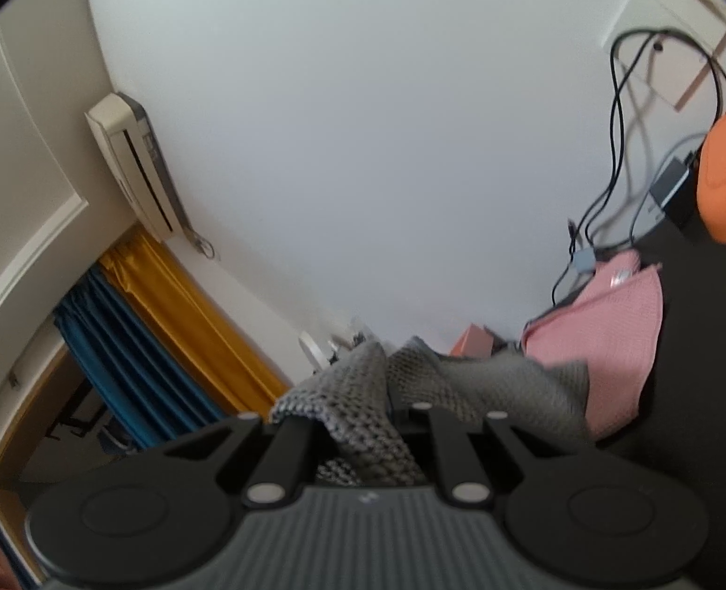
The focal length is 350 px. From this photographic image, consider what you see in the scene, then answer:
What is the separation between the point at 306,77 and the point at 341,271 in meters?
0.504

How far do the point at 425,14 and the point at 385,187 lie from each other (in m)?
0.308

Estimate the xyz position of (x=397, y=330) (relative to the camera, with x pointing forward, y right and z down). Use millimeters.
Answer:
(925, 92, 94)

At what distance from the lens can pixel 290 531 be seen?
4.7 centimetres

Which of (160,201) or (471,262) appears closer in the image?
(471,262)

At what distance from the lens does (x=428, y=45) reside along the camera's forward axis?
1.084 feet

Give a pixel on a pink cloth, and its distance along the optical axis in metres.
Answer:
(617,327), 0.235 metres

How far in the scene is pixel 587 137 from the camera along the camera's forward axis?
0.960 ft

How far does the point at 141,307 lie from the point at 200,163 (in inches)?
35.96

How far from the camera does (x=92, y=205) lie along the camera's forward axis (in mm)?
1239

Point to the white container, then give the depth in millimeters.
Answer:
(313, 348), 1164 millimeters

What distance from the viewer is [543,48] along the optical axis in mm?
253

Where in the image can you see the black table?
(692, 365)

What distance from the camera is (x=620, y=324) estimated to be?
0.234m

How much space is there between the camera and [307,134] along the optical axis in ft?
1.923

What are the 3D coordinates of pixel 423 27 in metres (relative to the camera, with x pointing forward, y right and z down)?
(0.316, 0.069, -0.315)

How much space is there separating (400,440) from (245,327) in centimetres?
159.4

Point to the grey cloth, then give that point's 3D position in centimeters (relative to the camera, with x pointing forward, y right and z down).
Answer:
(364,412), at (8.3, 0.0, 2.9)

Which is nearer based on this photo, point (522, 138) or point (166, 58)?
point (522, 138)

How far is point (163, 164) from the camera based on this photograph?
1.133 meters

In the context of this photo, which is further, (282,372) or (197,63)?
(282,372)
